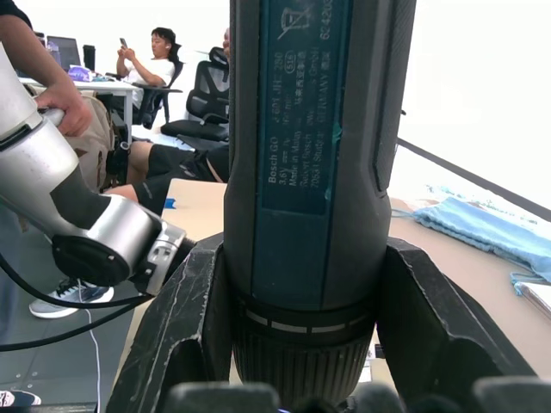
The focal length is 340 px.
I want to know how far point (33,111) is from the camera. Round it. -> ~25 centimetres.
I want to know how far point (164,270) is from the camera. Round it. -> ~30 centimetres.
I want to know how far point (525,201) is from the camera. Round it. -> ~87 centimetres.
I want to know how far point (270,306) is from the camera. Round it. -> ~7 centimetres.
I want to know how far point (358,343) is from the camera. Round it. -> ~8 centimetres.
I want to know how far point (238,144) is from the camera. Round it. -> ~7 centimetres.
